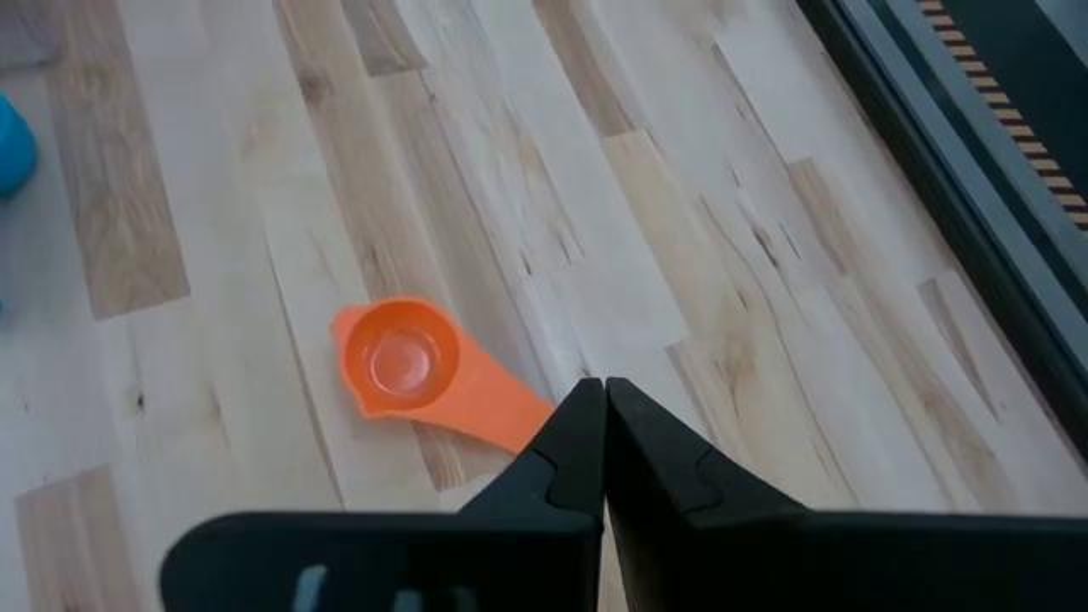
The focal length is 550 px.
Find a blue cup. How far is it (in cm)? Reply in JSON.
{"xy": [17, 138], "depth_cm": 28.7}
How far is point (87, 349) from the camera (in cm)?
27.8
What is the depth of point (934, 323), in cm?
37.9
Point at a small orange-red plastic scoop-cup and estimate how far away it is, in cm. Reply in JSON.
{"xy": [425, 376], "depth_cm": 29.5}
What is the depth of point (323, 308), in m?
0.31
